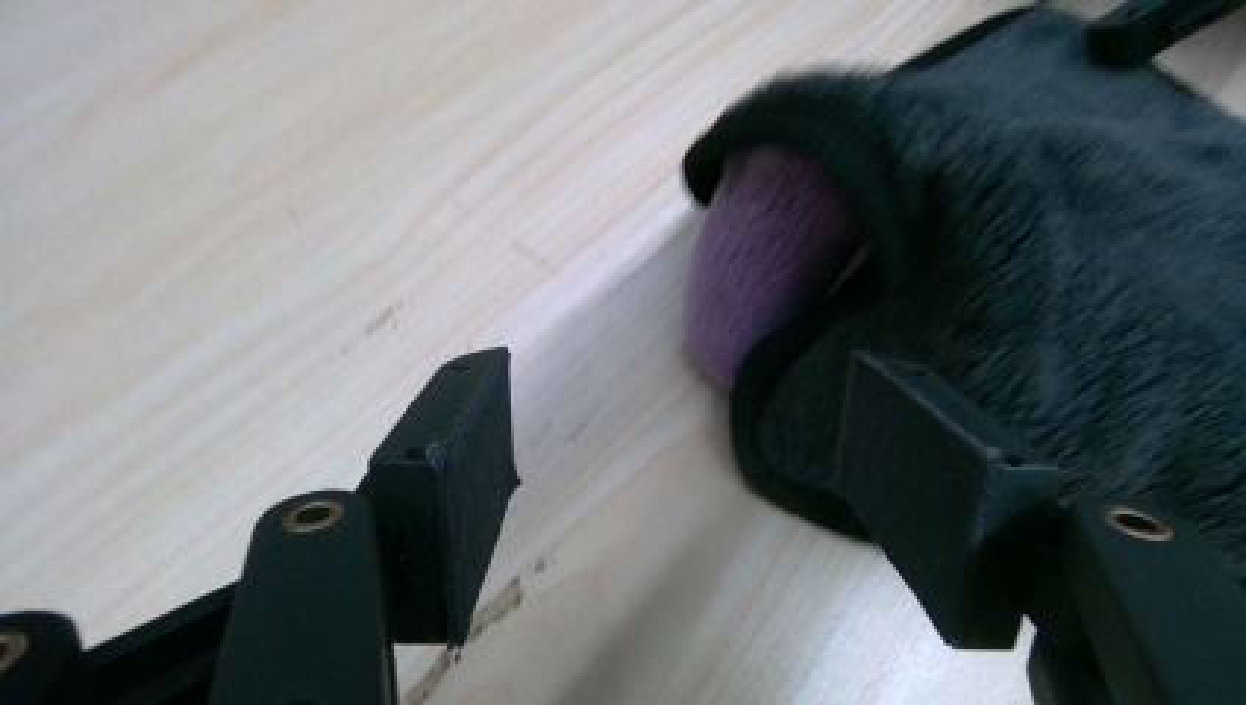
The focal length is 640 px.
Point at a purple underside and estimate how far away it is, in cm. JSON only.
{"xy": [780, 245], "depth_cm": 15.2}
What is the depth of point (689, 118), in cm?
22.3
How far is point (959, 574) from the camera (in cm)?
7.4
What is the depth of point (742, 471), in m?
0.163
